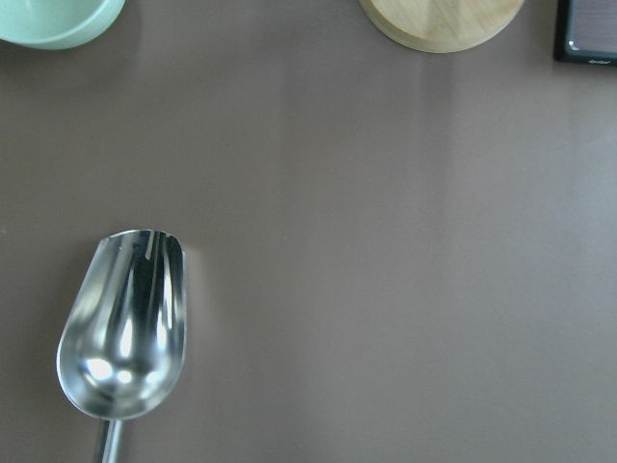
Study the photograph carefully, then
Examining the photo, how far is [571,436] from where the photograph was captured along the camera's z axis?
0.371 m

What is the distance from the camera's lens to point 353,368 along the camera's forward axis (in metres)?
0.375

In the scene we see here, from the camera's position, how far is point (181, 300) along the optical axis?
0.368 metres

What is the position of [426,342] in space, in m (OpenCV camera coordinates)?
(0.098, 0.094, 0.373)

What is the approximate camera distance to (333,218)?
37.4cm

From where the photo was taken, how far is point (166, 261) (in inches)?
14.24

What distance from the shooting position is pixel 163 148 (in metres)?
0.377

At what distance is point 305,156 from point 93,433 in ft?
0.977

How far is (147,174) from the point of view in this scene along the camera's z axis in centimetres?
37.8

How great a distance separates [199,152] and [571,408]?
1.240 ft

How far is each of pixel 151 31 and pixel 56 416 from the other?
339 mm

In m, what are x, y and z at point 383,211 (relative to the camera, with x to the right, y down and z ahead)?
(0.061, -0.015, 0.373)

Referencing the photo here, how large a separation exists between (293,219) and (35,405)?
275mm

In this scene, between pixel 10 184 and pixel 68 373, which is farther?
pixel 10 184

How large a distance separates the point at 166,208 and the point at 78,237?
0.080 m

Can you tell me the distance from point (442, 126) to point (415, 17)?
90mm

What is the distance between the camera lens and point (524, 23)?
14.48 inches

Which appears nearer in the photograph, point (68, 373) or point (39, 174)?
point (68, 373)

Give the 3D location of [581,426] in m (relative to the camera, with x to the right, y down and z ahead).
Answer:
(0.227, 0.164, 0.370)

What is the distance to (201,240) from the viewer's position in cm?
37.7
